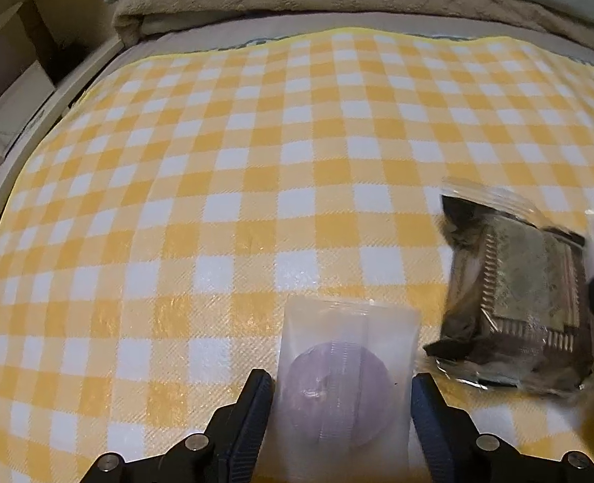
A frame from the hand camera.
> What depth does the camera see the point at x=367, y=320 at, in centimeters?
about 10.8 centimeters
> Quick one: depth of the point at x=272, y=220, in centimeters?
about 14.1 centimeters
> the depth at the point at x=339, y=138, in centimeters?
about 16.2 centimeters
